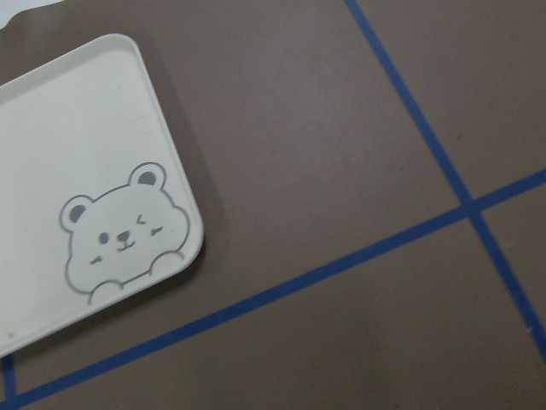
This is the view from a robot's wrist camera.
range to the surface at (249, 342): 0.309 m
range to the surface at (387, 33): 0.379 m
range to the surface at (163, 188): 0.348 m
range to the surface at (331, 205): 0.335 m
range to the surface at (218, 121): 0.365 m
range to the surface at (495, 354): 0.295 m
